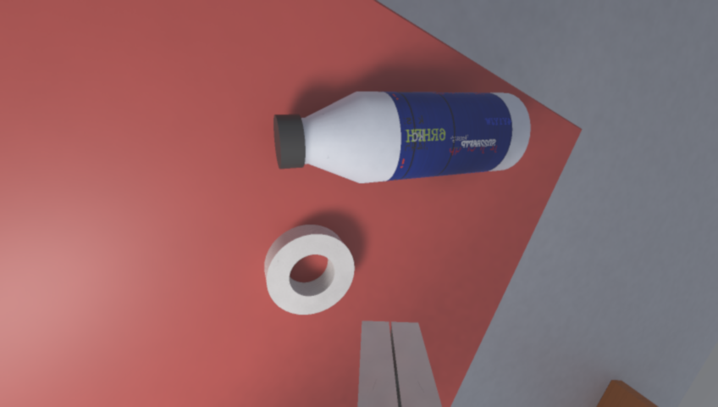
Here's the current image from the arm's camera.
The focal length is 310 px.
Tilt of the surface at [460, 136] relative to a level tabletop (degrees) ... 3 deg
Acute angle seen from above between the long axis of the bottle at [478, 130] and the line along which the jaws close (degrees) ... 1 deg
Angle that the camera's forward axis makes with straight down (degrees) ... 26 deg
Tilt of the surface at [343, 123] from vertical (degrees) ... 52 deg
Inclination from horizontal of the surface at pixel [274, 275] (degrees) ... 0 deg
